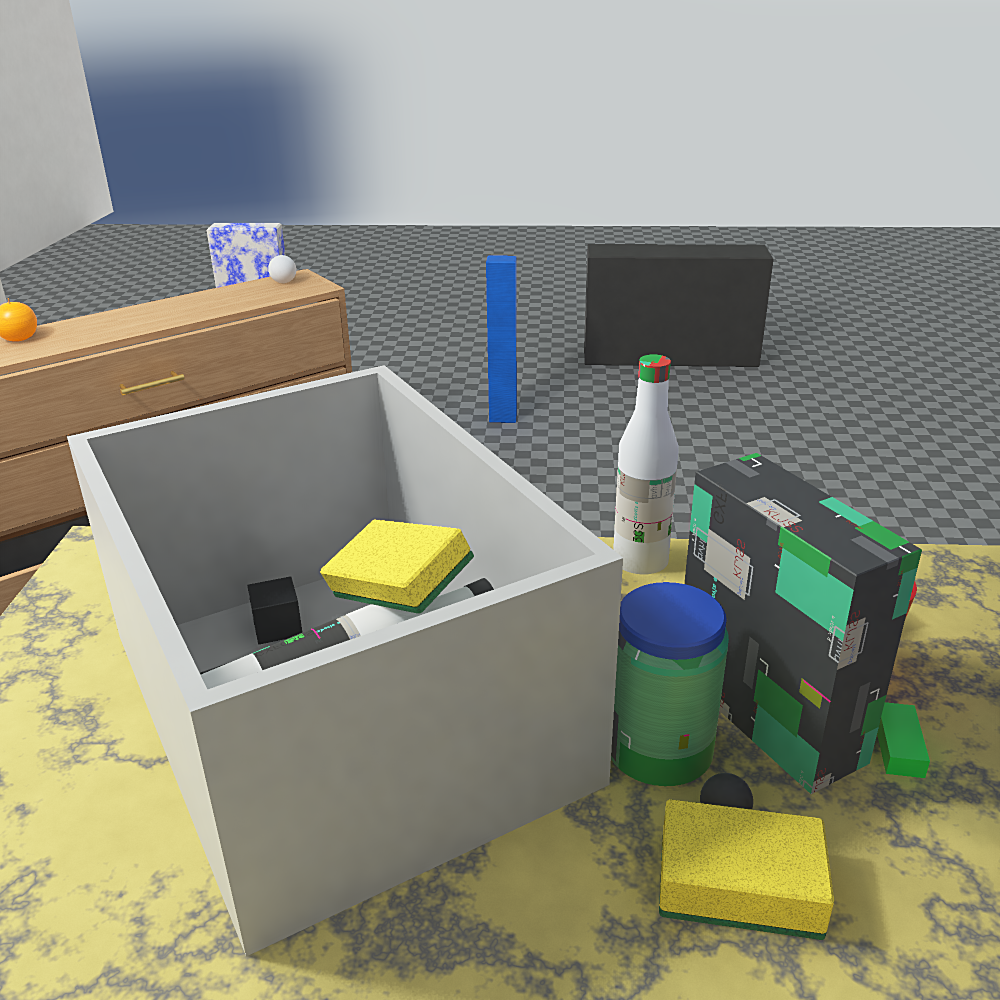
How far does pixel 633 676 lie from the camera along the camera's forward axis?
2.445 feet

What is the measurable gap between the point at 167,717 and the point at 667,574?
54.2 centimetres

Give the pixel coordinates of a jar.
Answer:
(668, 683)

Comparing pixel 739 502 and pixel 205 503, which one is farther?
pixel 205 503

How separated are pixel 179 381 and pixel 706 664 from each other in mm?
1423

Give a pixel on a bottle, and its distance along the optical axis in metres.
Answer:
[647, 474], 0.988 metres

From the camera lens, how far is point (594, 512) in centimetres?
271.9

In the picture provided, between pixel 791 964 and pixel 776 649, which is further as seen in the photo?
pixel 776 649

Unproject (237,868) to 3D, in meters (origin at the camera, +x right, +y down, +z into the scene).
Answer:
(-0.167, 0.234, 0.628)

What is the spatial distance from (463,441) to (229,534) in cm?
27.7

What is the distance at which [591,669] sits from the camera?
0.720 metres

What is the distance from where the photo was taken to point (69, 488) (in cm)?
183.8

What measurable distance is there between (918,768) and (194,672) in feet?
1.867

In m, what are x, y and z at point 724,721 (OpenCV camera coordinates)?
(0.195, 0.192, 0.857)

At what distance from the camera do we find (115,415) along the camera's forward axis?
1833 mm

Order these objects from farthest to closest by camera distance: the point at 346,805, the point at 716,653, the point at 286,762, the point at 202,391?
the point at 202,391, the point at 716,653, the point at 346,805, the point at 286,762

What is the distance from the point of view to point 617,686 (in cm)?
76.9

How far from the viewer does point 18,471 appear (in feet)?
5.803

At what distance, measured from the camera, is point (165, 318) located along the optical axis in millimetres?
1886
